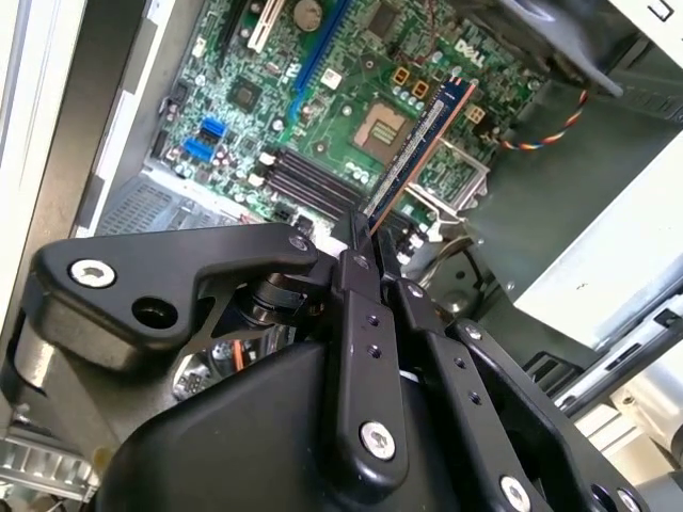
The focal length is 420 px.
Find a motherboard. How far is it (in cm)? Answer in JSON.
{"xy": [297, 98], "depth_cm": 33.1}
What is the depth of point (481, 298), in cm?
44.2
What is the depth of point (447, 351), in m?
0.095
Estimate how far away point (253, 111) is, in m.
0.334
